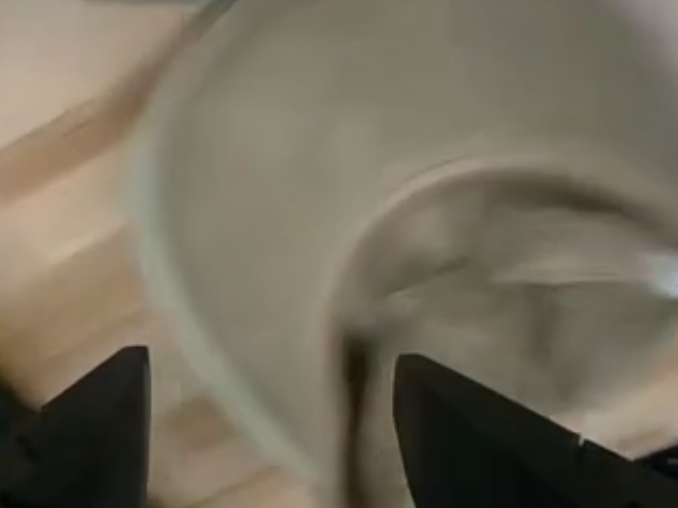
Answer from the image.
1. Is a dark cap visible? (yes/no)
no
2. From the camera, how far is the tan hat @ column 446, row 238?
roughly 242 millimeters
